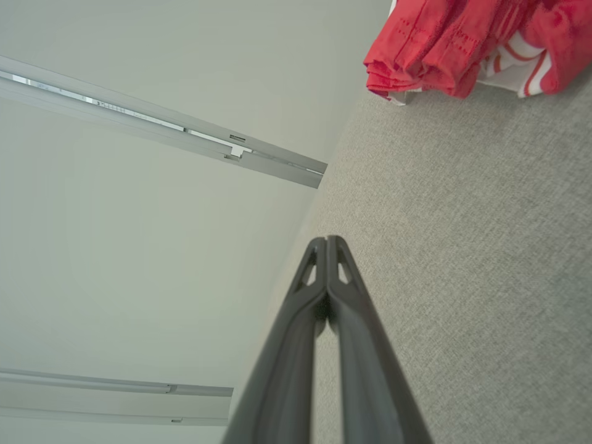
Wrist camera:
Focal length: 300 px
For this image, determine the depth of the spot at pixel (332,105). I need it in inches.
Depth: 27.3 in.

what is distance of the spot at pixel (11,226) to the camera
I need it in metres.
Looks like 0.778 m.

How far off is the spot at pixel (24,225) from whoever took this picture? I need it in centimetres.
Around 78.1 cm.

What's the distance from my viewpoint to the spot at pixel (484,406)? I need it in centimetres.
Around 13.6 cm.

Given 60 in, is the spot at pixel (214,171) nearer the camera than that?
yes

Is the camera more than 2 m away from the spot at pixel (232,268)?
no

